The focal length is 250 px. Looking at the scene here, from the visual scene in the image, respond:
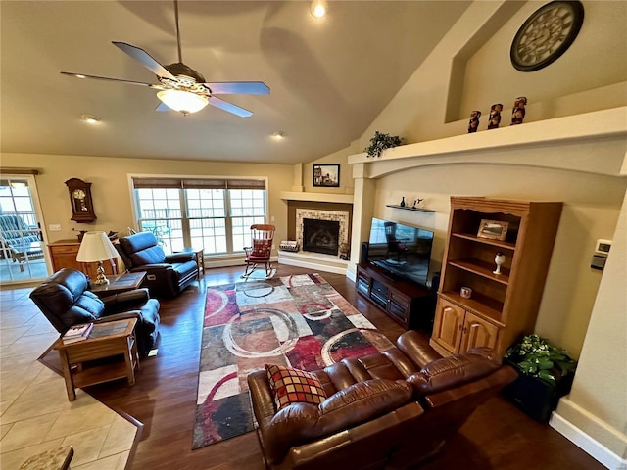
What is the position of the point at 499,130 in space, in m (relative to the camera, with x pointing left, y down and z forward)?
(-1.75, -0.99, 2.35)

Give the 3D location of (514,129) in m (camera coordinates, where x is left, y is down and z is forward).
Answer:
(-1.79, -0.94, 2.21)

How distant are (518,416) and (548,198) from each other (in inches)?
78.2

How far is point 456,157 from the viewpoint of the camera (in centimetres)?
297

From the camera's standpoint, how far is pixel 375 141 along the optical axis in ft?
13.2

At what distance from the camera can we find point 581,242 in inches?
83.1

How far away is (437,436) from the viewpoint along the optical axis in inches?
63.1

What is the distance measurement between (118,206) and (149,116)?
2.28 m

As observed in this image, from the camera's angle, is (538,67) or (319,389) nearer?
(319,389)

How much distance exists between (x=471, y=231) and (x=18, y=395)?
16.0 feet

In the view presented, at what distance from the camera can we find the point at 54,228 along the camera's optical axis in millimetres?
4680

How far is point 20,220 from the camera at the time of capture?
178 inches

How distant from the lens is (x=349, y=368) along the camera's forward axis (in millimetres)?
2064

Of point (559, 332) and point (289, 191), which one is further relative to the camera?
point (289, 191)

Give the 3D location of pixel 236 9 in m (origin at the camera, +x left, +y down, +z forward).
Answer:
(0.72, -2.13, 2.34)

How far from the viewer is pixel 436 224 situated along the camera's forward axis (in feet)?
11.8

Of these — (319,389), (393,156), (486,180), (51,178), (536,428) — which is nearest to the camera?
(319,389)

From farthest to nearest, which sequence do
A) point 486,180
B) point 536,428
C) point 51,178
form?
1. point 51,178
2. point 486,180
3. point 536,428

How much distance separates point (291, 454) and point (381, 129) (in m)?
4.57

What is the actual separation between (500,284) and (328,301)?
2.39 metres

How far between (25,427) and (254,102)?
13.5 feet

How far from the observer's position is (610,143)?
179 centimetres

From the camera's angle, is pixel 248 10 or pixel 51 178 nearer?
pixel 248 10
